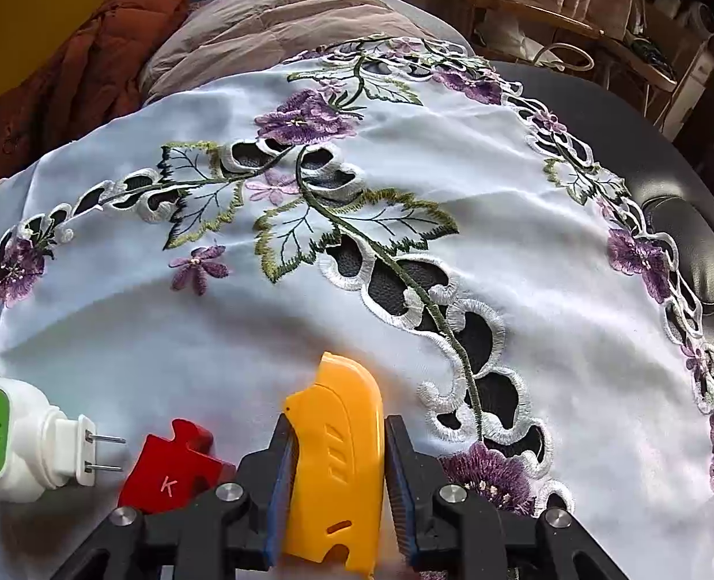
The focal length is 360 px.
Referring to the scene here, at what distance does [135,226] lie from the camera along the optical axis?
16.1 cm

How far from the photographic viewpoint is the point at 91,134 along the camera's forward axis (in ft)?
0.69

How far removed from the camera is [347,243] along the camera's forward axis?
0.16 m

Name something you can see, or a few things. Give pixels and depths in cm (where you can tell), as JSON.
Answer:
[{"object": "white embroidered cloth", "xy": [543, 334], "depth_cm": 14.1}, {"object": "dark table", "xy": [620, 108]}, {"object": "green-and-white plug-in", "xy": [4, 438]}]

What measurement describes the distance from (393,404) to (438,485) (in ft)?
0.15

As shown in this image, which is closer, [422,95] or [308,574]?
[308,574]

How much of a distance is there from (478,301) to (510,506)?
0.09m

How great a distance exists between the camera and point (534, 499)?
10.4 centimetres

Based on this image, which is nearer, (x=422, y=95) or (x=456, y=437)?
(x=456, y=437)

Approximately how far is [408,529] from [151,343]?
0.12 m

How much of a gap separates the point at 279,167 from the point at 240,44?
25.6 cm

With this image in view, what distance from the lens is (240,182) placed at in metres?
0.18

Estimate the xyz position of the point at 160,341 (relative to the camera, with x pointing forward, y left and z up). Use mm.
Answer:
(130, 82, -20)

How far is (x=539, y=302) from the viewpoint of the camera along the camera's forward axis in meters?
0.15

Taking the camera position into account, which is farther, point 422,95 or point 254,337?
point 422,95

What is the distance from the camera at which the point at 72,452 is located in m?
0.09

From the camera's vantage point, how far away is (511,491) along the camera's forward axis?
107mm

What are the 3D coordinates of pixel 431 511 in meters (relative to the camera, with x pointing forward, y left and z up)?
(0.070, -0.018, -0.051)
